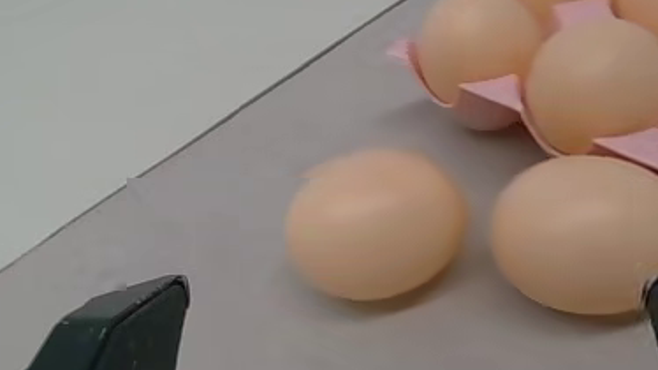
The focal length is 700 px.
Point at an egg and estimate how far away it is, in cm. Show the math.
Pixel: (588, 228)
Edges: (595, 157), (595, 314)
Size in the image = 314 - 157 = 157 px
Actual size: about 3.8 cm
Depth = focal length * actual size / size in the image = 700 * 3.8 / 157 = 16.9 cm
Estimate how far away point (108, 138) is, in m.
0.275
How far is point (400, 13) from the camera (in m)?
0.302
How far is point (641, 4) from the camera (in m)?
0.204
